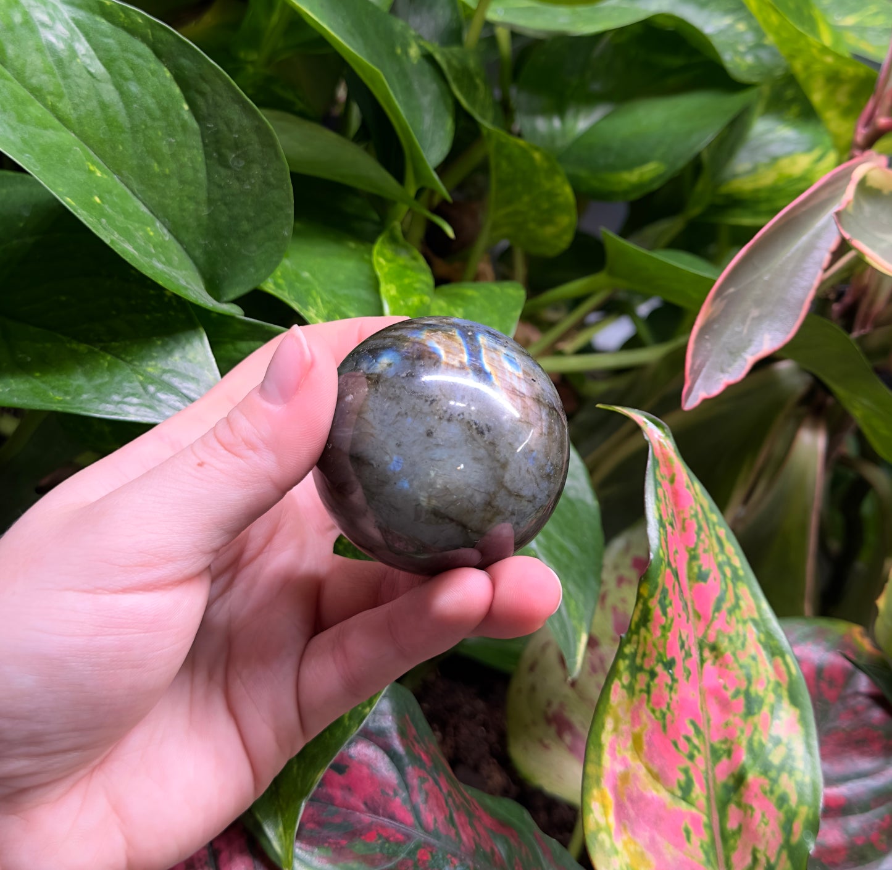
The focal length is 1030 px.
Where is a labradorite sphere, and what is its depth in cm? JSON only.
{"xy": [442, 447], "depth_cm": 20.6}
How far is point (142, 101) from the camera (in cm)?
25.8
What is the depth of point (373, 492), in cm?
20.9
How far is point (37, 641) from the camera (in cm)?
21.4
